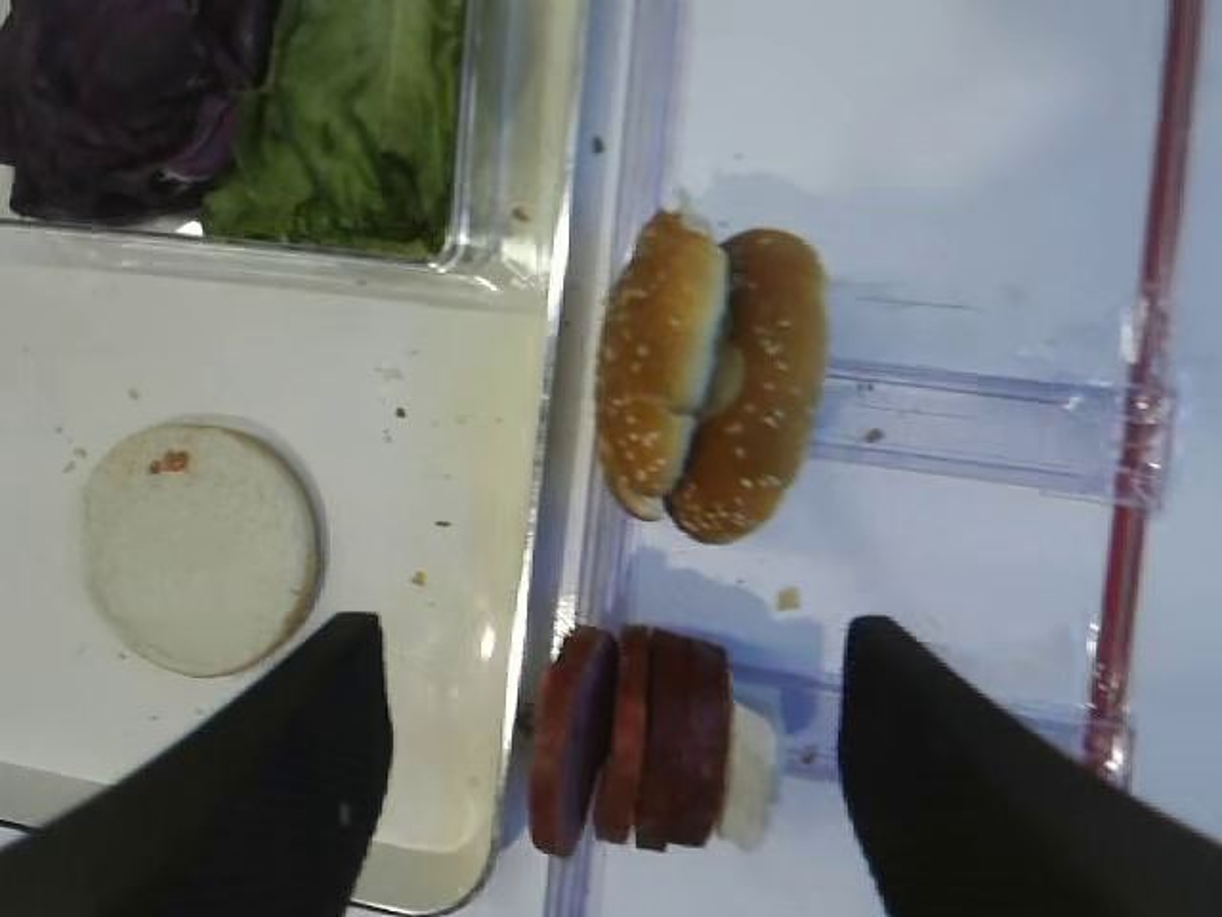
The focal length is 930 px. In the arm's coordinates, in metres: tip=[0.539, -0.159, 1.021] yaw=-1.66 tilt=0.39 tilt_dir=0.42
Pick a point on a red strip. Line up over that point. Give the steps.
Red strip: pixel (1148, 402)
Going straight down, the gripper lands at: (707, 529)
Gap right in the picture ≈ 0.134 m
Gap up in the picture ≈ 0.036 m
Picture right, in the arm's axes = (cos(yaw), sin(yaw)) = (cos(-1.66), sin(-1.66)) = (-0.089, -0.996)
Picture up, in the arm's axes = (-sin(yaw), cos(yaw)) = (0.996, -0.089)
Move = gap right × picture right + gap up × picture up = 0.134 × (-0.089, -0.996) + 0.036 × (0.996, -0.089) = (0.024, -0.137) m
Target = tip + move = (0.539, -0.159) + (0.024, -0.137) = (0.563, -0.296) m
Length of the move = √(0.024² + (-0.137)²) = 0.139 m
Lined up to begin with (within 0.02 m)? 0.139 ≥ 0.02, so no
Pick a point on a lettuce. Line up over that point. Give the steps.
Lettuce: pixel (350, 125)
Going straight down, the gripper lands at: (707, 529)
Gap right in the picture ≈ -0.122 m
Gap up in the picture ≈ 0.124 m
Picture right, in the arm's axes = (cos(yaw), sin(yaw)) = (cos(-1.66), sin(-1.66)) = (-0.089, -0.996)
Picture up, in the arm's axes = (-sin(yaw), cos(yaw)) = (0.996, -0.089)
Move = gap right × picture right + gap up × picture up = -0.122 × (-0.089, -0.996) + 0.124 × (0.996, -0.089) = (0.134, 0.110) m
Target = tip + move = (0.539, -0.159) + (0.134, 0.110) = (0.673, -0.049) m
Length of the move = √(0.134² + 0.110²) = 0.173 m
Lined up to begin with (within 0.02 m)? 0.173 ≥ 0.02, so no
